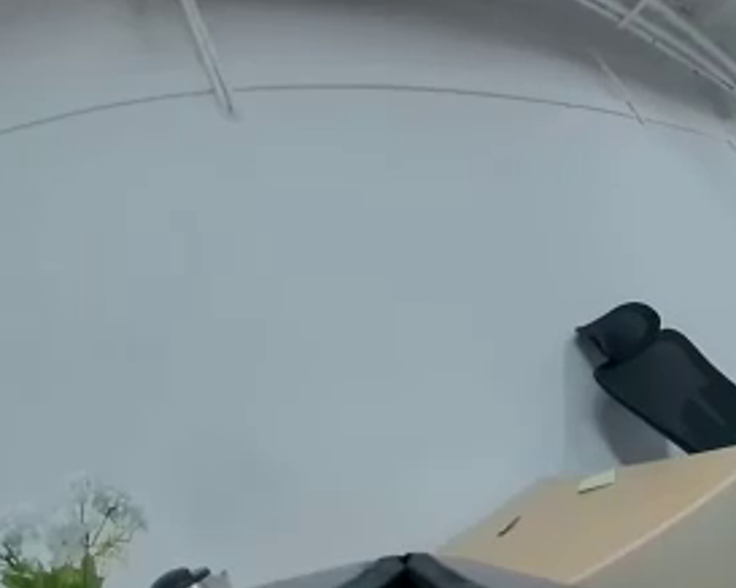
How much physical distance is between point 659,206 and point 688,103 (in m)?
2.345

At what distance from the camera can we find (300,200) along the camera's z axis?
1052 mm

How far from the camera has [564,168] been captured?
5.175 ft

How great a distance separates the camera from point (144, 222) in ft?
2.907

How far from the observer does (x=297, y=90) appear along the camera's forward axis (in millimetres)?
1248

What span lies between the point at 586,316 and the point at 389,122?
90.1 cm

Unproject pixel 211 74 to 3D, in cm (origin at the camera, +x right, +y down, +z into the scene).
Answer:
(-47.3, -67.7, 116.2)

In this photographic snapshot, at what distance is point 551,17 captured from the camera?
2474 millimetres

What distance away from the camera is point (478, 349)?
1.025m

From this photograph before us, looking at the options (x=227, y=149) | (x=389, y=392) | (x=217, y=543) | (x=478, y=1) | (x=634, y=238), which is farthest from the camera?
(x=478, y=1)

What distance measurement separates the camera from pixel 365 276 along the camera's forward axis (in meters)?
1.010

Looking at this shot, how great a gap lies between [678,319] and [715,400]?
25.30 inches

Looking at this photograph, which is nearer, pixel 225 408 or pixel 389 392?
pixel 225 408

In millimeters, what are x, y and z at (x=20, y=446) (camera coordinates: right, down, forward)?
(-654, 258, 598)

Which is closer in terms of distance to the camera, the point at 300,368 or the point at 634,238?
the point at 300,368

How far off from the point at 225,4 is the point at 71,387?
143.6cm

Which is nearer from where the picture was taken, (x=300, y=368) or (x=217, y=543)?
(x=217, y=543)

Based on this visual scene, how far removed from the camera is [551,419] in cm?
100.2

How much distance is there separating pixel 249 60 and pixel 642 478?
1530 mm

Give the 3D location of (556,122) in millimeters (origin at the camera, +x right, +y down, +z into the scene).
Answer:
(853, -812, 1743)

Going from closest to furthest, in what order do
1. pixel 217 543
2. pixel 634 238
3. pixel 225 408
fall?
1. pixel 217 543
2. pixel 225 408
3. pixel 634 238

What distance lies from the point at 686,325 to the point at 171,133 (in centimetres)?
198.6

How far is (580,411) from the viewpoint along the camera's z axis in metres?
1.049
